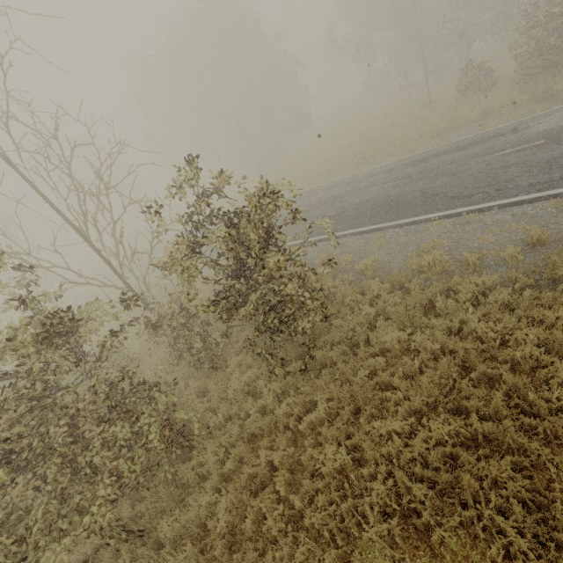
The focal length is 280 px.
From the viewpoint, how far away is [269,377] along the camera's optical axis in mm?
8109

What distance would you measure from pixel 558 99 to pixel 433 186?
8.09 m

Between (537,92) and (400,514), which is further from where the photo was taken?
(537,92)

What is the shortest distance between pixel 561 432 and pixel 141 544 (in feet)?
25.9

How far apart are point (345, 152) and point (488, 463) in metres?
21.6

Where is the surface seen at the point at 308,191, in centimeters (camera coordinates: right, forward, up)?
(182, 1906, 611)

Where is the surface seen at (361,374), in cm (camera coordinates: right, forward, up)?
(181, 640, -211)

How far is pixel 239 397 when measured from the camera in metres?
7.39

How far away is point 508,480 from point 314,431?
339 cm

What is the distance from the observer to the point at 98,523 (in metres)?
4.71

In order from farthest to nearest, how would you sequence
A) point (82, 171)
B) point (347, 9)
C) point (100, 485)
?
point (82, 171) → point (347, 9) → point (100, 485)

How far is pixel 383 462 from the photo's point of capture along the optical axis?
520cm

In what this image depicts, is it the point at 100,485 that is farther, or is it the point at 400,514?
the point at 100,485

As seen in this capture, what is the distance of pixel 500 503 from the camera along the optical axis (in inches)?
153

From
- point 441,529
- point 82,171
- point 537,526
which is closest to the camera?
point 537,526

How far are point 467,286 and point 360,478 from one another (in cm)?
489

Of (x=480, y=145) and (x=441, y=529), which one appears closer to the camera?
(x=441, y=529)

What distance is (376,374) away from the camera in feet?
21.8

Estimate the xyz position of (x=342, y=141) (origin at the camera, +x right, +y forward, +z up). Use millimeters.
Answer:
(5728, 26375, 13146)

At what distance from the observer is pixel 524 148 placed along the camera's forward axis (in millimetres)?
10453

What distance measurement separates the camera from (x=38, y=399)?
477 centimetres
